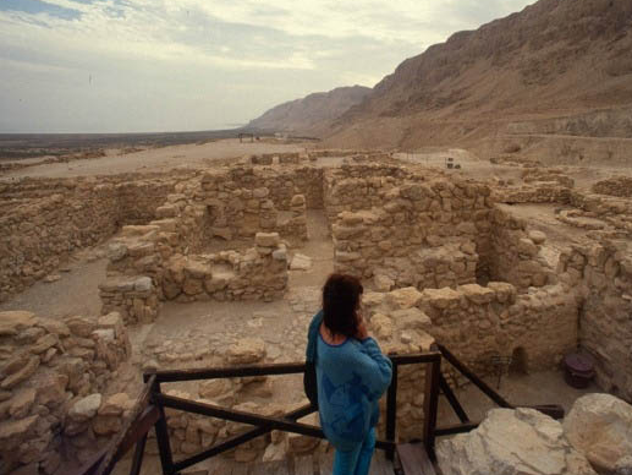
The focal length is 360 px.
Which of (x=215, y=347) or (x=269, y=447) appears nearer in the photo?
(x=269, y=447)

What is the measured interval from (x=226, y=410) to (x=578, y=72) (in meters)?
66.6

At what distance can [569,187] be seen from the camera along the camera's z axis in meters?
18.5

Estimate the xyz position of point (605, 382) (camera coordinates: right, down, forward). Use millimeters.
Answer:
(4604, 2303, 5374)

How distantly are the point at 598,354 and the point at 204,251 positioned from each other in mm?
9721

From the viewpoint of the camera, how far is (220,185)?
11.5 m

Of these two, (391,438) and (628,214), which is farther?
(628,214)

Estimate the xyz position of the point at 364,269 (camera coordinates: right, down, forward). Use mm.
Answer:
(1026, 667, 7397)

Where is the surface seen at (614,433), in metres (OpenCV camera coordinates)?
(1.65, 1.08, 1.86)

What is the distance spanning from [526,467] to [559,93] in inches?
2389

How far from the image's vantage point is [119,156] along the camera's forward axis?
36793 mm

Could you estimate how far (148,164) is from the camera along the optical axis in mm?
27490

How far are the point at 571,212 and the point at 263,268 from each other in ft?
46.9

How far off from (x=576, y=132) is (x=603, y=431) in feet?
144

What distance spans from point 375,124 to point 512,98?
23.1m

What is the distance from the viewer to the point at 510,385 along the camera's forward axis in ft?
18.9

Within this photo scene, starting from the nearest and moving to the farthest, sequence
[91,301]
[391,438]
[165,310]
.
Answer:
[391,438] < [165,310] < [91,301]

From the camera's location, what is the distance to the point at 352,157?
24.6m

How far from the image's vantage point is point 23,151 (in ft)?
185

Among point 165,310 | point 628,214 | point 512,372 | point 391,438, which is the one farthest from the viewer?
point 628,214

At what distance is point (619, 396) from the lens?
5.14 m

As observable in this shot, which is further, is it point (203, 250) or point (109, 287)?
point (203, 250)

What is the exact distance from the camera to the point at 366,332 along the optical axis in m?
2.31
